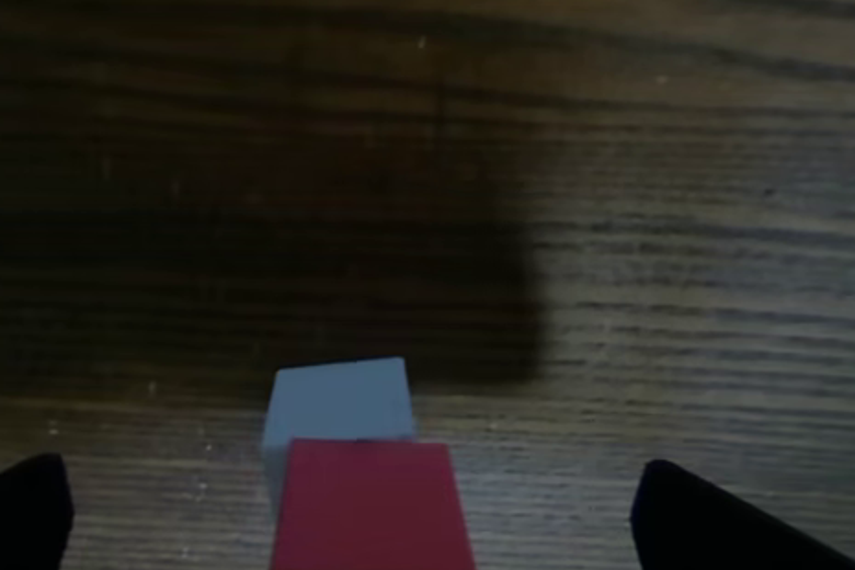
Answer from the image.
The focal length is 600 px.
How far is the red cube at (374, 521) displaced sideways from the gripper fingers, in inches?
Answer: right 0.2
How far is the pale grey cube at (339, 398) from the end effector fingertips, in inches? Number only.
Answer: 0.7
